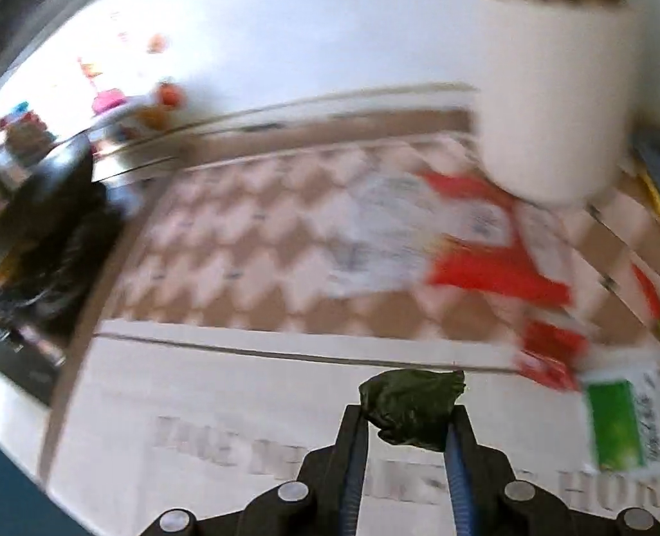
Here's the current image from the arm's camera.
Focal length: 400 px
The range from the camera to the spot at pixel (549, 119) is 267 millimeters.
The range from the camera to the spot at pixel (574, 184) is 315 millimeters.
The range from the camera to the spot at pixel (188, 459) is 309 millimeters.
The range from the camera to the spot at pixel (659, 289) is 250 millimeters.
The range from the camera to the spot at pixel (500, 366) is 267 millimeters.
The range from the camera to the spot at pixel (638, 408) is 205 millimeters.
